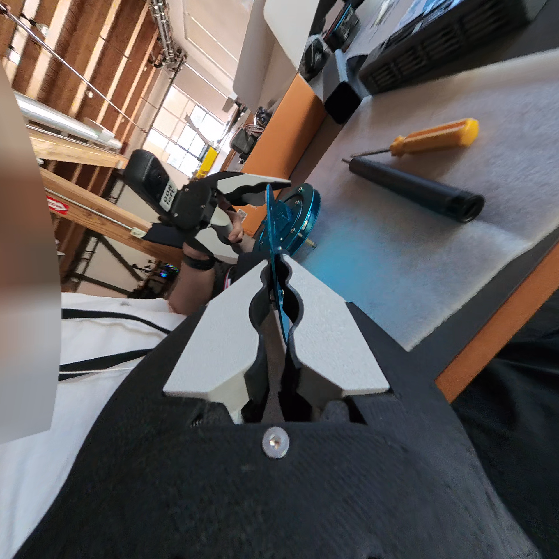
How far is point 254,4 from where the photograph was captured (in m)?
0.607

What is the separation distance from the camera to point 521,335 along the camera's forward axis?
0.205m

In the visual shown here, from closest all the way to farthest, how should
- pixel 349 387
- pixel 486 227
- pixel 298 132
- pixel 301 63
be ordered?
1. pixel 349 387
2. pixel 486 227
3. pixel 298 132
4. pixel 301 63

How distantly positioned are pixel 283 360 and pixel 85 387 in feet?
0.694

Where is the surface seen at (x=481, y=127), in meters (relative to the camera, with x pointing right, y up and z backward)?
(0.140, 0.105, -0.163)

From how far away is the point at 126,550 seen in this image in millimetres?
38

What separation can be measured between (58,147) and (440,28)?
5353 millimetres

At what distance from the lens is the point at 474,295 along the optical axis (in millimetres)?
126

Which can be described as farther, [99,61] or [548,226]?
[99,61]

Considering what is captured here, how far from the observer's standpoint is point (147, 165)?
0.832 feet

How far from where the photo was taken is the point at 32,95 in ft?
10.696

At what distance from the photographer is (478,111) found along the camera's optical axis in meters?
0.171

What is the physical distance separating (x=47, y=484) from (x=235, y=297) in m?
0.242

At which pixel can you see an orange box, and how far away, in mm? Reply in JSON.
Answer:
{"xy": [281, 145], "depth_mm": 438}

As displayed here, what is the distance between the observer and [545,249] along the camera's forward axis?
112 millimetres

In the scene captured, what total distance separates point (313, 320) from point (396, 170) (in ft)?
0.561

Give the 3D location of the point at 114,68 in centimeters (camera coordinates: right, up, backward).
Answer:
(-341.6, 437.7, -486.6)

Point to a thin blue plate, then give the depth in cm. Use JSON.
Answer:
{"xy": [271, 217], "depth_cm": 13.8}

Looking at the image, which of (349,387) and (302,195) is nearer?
(349,387)
